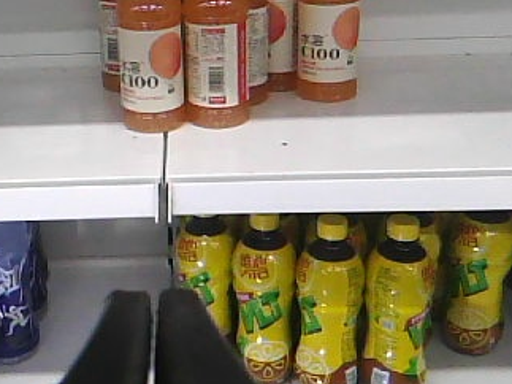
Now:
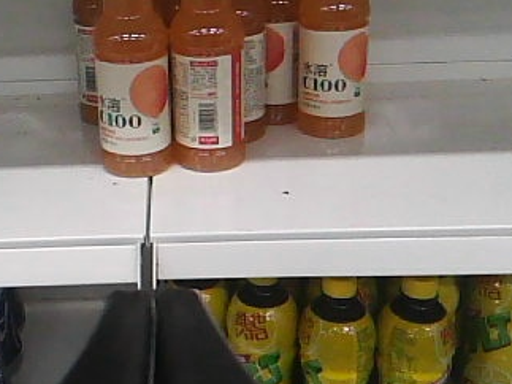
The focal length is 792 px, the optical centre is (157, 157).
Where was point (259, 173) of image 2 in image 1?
[261, 129]
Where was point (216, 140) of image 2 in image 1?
[224, 100]
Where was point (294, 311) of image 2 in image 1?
[292, 255]
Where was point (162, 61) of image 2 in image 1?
[176, 29]
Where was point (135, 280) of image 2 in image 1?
[153, 214]
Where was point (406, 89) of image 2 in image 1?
[397, 62]
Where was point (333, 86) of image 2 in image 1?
[328, 54]
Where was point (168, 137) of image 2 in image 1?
[182, 97]
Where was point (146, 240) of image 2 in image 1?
[162, 180]
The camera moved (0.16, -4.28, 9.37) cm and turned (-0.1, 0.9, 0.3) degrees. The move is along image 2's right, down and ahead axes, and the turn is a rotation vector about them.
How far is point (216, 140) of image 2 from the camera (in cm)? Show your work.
Same point in image 1: (224, 100)
Lens distortion: small
With the camera's turn undone = (224, 100) rotated by (0.1, -0.9, -0.3) degrees = (211, 98)
Shift in y = 98 - 140 = -42 px
Pixels from centre = 98 - 157 = -59 px
Depth = (focal length · move down - pixels from centre · move ahead) / shift = (792 · (-4.28) - (-59) · 9.37) / (-42) = (-3389.76 - (-552.83)) / (-42) = -2836.93 / (-42) = 67.5 cm
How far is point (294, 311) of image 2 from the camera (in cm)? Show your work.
Same point in image 1: (292, 255)
Lens distortion: small
With the camera's turn undone = (292, 255) rotated by (0.1, -0.9, -0.3) degrees = (280, 253)
Shift in y = 253 - 311 = -58 px
Pixels from centre = 253 - 157 = 96 px
Depth = (focal length · move down - pixels from centre · move ahead) / shift = (792 · (-4.28) - 96 · 9.37) / (-58) = (-3389.76 - 899.52) / (-58) = -4289.28 / (-58) = 74.0 cm
